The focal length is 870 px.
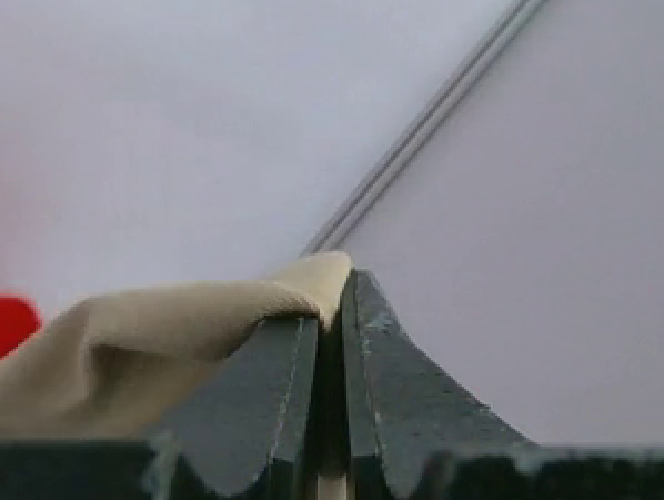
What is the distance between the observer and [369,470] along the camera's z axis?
2.73 inches

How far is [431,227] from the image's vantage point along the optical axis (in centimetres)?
126.0

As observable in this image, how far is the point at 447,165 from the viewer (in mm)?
1259

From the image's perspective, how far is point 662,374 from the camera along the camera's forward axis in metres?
1.005

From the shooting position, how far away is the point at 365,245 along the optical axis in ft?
4.389

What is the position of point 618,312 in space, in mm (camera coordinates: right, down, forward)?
(345, 76, 1053)

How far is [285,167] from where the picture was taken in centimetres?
119.3

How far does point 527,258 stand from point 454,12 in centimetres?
34.0

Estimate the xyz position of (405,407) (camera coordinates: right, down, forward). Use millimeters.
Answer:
(7, 16, 87)

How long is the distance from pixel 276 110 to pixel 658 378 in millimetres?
566

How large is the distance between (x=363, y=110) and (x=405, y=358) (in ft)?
3.614

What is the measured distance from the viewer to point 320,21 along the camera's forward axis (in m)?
1.034

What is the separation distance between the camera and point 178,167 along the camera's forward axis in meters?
1.095

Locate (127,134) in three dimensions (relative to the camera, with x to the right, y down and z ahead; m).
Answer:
(-0.244, -0.135, 1.016)

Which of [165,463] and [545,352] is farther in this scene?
[545,352]

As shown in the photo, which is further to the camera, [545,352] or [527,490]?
[545,352]

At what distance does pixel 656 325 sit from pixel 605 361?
0.076m

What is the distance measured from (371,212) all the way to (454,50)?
11.31 inches

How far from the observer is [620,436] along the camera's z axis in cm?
102.8

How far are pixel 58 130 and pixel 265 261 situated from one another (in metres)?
0.443
